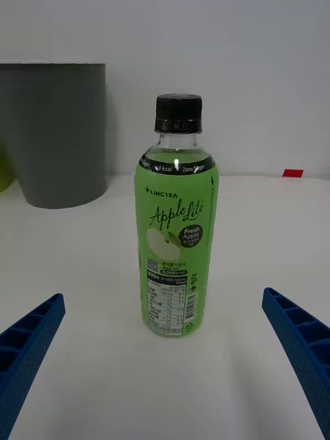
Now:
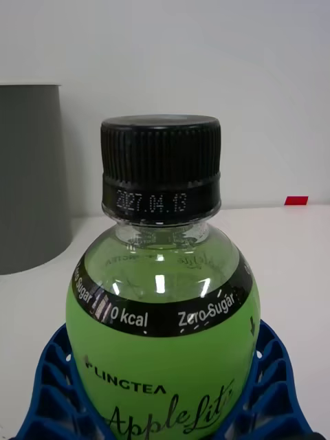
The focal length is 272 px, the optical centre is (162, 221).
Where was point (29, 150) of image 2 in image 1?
[82, 114]
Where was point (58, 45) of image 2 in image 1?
[103, 28]
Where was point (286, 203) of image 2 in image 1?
[284, 175]
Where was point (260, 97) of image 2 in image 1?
[267, 81]
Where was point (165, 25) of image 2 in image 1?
[192, 15]
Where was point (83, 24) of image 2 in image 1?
[125, 12]
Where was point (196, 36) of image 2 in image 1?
[217, 26]
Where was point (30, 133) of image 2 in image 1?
[84, 100]
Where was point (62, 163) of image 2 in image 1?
[103, 126]
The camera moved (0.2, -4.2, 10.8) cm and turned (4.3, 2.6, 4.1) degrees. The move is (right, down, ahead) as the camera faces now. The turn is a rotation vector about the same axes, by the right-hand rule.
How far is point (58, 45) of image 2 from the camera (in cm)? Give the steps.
Match in image 1: (103, 28)
Lens distortion: too large to triangulate
Depth ≈ 39.0 cm
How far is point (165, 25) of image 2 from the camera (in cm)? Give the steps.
Match in image 1: (192, 15)
Lens distortion: too large to triangulate
Depth ≈ 38.5 cm
